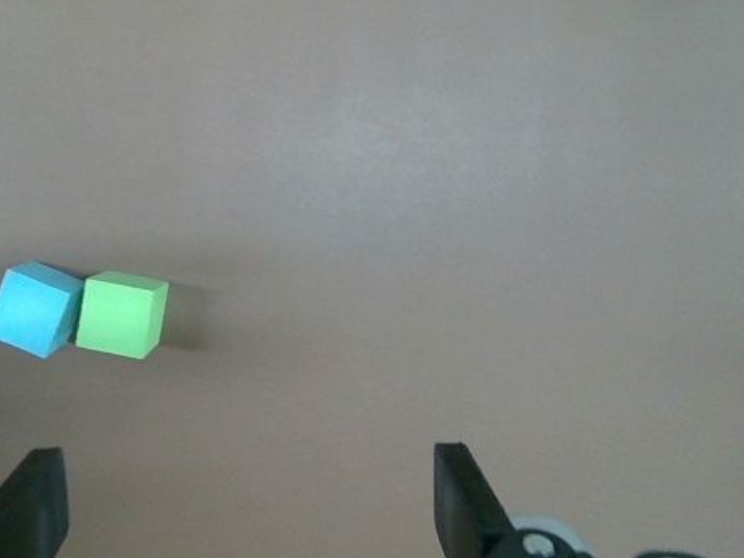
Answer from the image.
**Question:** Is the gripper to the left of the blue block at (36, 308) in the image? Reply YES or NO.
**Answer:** NO

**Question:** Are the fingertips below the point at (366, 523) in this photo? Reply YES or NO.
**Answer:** NO

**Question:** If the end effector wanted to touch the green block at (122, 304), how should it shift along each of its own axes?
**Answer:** left 132mm; down 51mm; forward 369mm

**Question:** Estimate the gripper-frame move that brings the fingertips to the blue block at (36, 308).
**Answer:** left 206mm; down 54mm; forward 369mm

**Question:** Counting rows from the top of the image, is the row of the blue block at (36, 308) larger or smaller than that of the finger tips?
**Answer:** smaller

